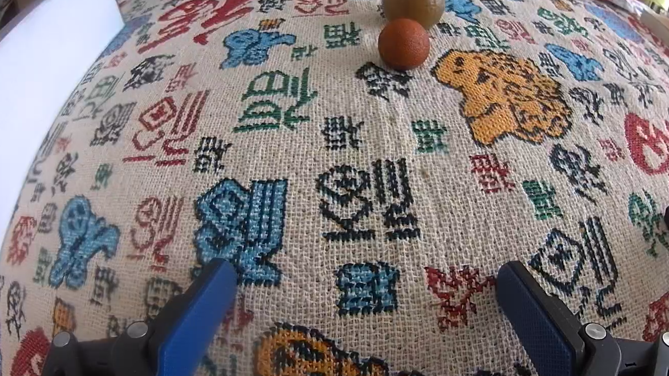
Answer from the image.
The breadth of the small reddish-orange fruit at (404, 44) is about 0.030 metres.
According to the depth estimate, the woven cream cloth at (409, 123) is 0.157 metres from the camera.
